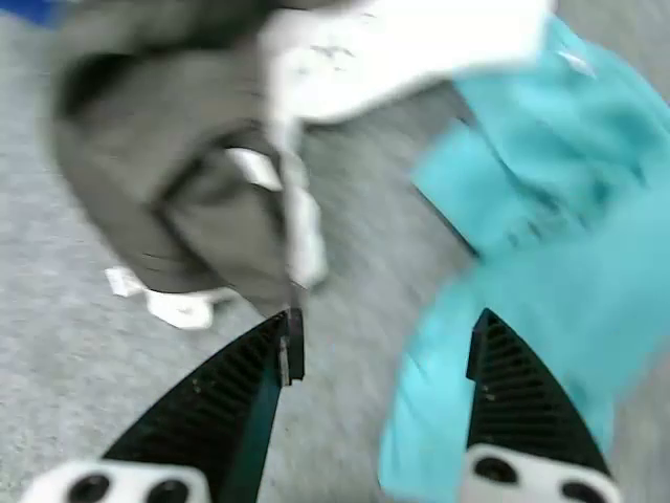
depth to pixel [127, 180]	20.3 cm
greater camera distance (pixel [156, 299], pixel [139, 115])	pixel [156, 299]
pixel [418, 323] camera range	26.9 cm
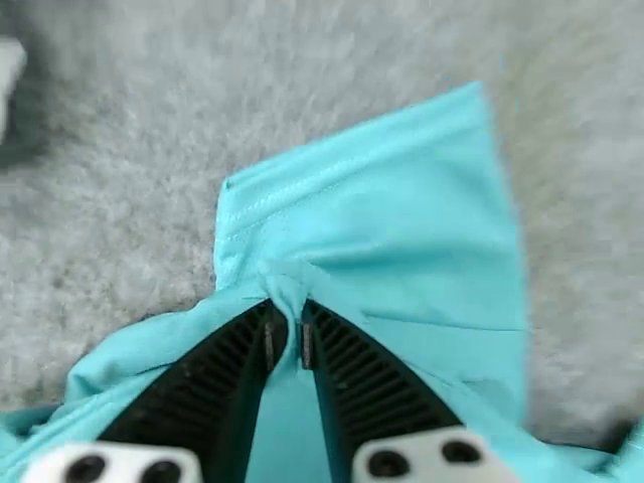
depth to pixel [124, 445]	7.7 cm
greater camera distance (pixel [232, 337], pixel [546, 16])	pixel [546, 16]
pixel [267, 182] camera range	16.1 cm
